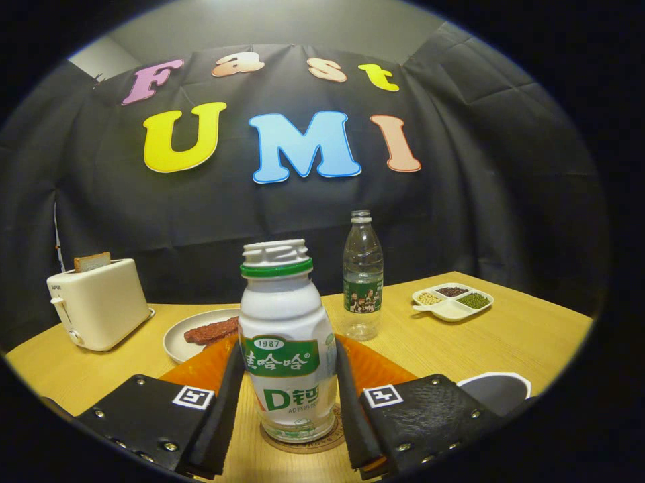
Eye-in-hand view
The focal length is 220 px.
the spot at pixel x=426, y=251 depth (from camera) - 71.6cm.
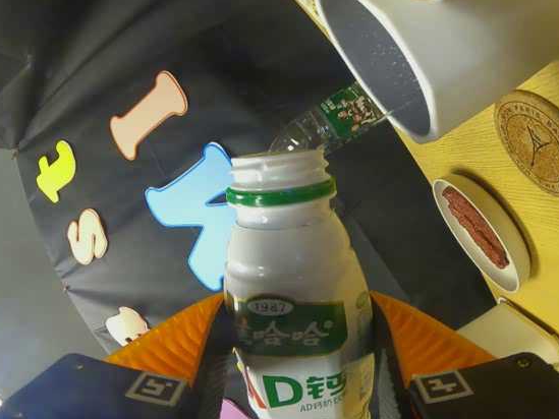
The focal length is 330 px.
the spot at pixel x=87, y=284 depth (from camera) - 98.2cm.
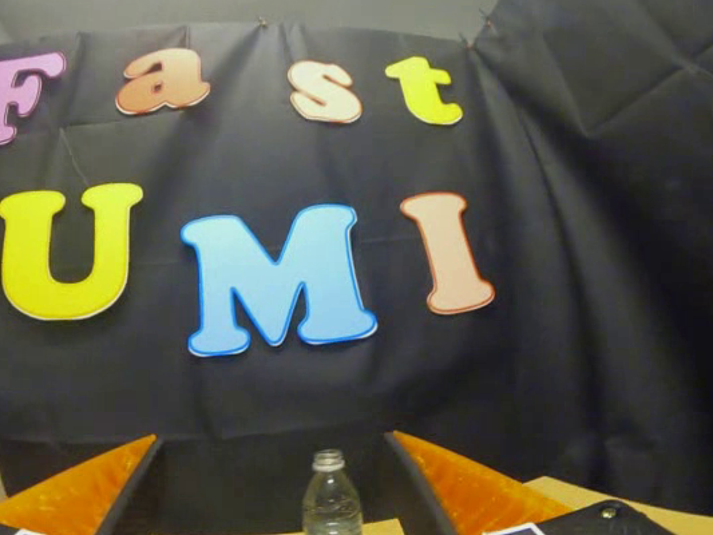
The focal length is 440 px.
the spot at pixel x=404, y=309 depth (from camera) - 80.3cm.
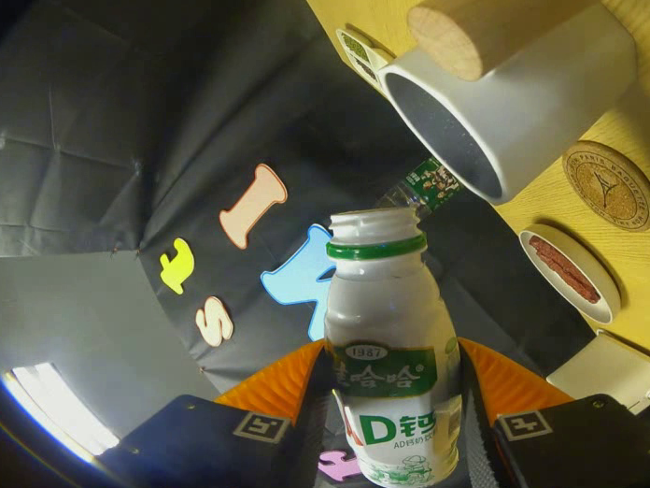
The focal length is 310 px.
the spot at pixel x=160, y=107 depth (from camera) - 74.6cm.
